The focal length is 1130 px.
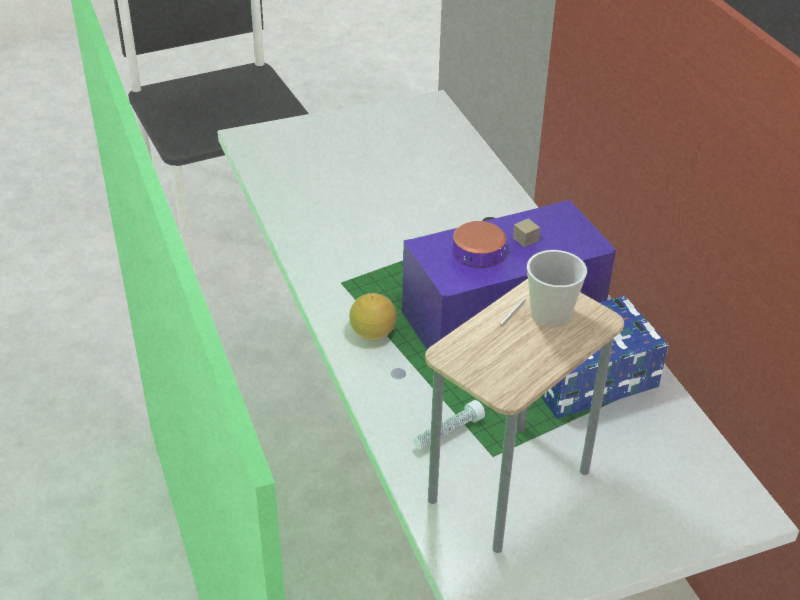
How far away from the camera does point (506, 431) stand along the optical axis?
141.4 cm

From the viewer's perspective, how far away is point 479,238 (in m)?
1.807

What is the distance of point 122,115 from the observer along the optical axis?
1660 millimetres

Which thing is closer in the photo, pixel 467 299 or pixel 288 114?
pixel 467 299

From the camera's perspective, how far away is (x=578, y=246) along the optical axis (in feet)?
6.077

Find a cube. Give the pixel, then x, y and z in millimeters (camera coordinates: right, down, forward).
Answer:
(526, 232), at (205, -109, 1829)

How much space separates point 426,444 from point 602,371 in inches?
12.26

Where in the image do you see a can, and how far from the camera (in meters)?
[479,243], 1.797 meters

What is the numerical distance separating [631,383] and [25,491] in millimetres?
1609

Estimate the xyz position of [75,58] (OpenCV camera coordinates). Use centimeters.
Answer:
(-125.6, -93.5, 437.4)

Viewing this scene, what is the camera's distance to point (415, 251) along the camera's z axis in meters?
1.835

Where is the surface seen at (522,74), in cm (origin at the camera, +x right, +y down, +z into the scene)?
(36.1, -66.5, 332.9)

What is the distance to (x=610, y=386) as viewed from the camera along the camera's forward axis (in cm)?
177.0

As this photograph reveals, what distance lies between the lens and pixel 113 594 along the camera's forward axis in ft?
8.202

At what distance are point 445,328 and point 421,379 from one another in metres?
0.100

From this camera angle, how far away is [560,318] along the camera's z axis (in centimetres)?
147.6

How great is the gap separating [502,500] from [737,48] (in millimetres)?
939

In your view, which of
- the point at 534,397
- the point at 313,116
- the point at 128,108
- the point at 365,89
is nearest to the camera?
the point at 534,397

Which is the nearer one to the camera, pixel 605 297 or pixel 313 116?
pixel 605 297
